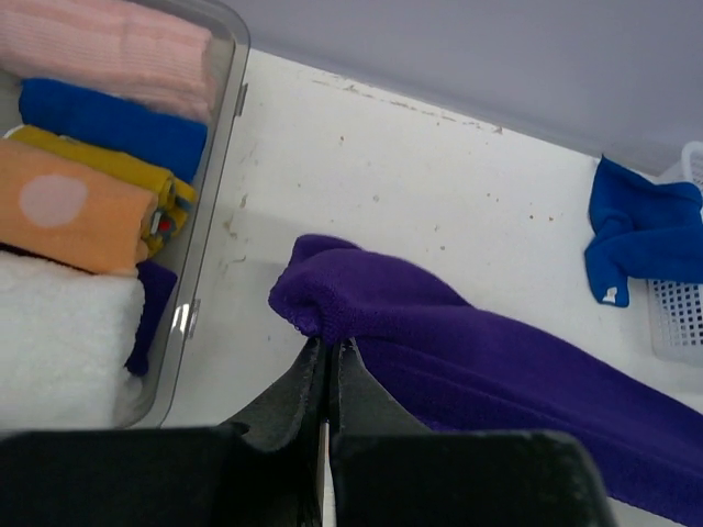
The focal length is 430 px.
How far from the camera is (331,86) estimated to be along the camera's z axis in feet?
1.81

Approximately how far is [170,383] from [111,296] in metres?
0.14

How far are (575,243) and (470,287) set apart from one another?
0.20 meters

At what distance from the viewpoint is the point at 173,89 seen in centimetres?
40.1

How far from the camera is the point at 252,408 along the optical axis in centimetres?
8.5

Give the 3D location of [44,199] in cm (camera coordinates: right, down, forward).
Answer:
(-23.3, -5.0, 31.4)

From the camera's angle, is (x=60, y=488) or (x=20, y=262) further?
(x=20, y=262)

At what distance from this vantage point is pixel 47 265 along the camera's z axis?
0.32 meters

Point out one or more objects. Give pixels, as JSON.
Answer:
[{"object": "towel", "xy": [439, 340]}]

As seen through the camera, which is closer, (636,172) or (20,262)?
(20,262)

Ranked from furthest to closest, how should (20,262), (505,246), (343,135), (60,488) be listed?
(505,246) > (343,135) > (20,262) > (60,488)

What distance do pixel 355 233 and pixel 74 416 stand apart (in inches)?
13.02

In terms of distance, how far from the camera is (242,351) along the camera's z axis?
446mm

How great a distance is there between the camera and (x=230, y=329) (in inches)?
17.60

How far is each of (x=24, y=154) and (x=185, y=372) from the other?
0.760 ft

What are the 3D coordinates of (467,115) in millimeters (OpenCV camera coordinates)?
(158, -219, 618)

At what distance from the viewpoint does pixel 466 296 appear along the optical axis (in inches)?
21.79

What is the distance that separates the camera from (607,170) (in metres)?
0.68
